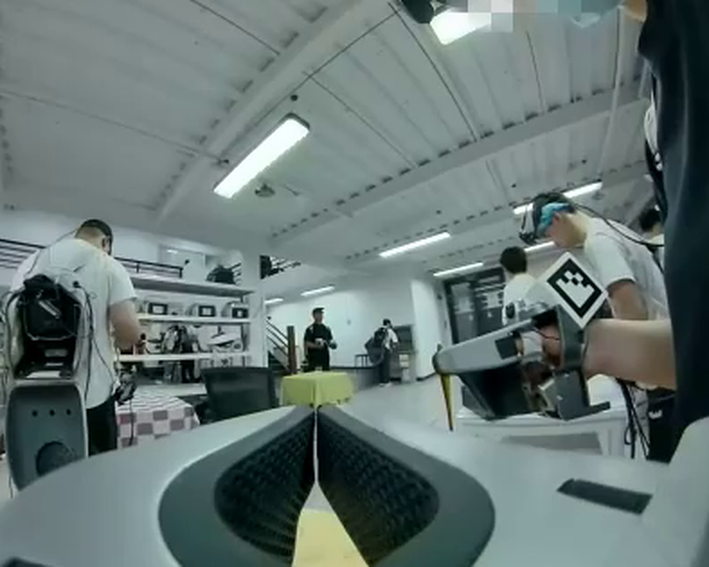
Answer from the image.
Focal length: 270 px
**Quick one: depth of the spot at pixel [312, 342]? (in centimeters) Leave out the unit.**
474.9

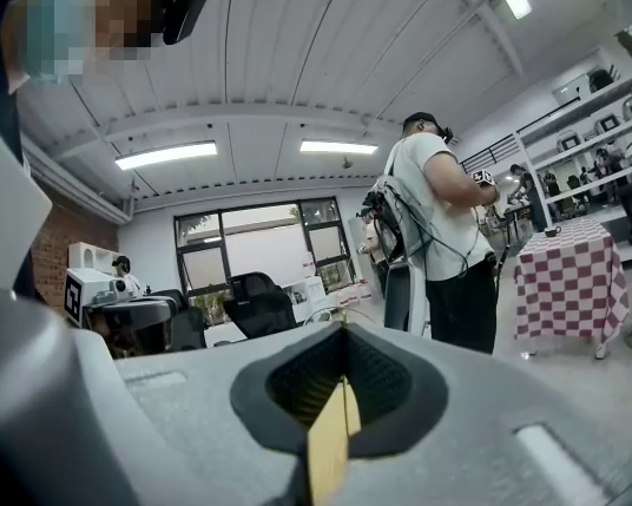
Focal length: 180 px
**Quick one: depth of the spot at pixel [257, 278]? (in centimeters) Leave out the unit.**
114.2

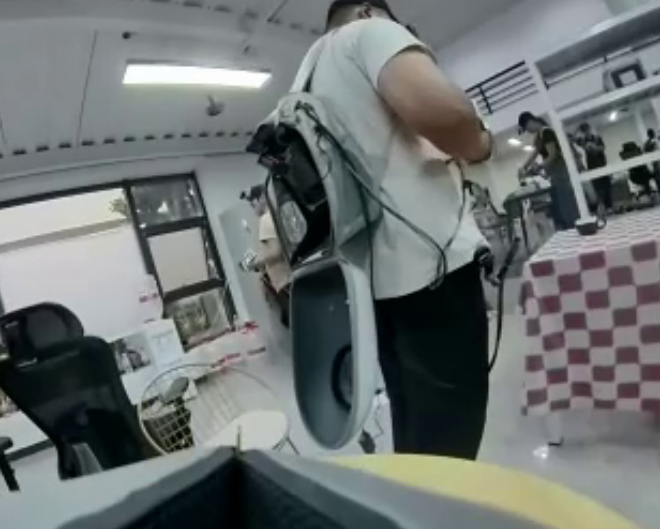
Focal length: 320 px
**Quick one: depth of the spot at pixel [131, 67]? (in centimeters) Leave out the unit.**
175.3

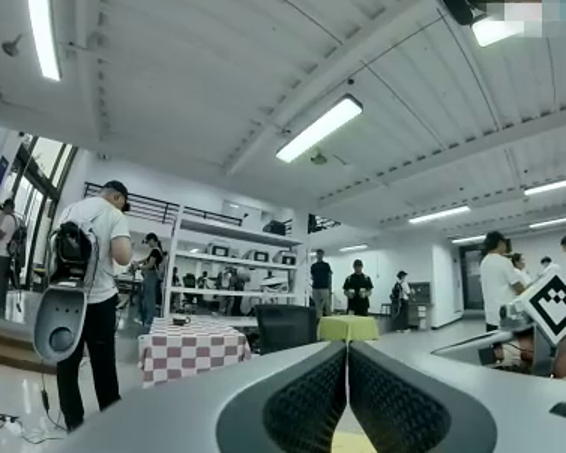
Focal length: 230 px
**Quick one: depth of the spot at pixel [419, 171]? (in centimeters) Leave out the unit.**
301.3

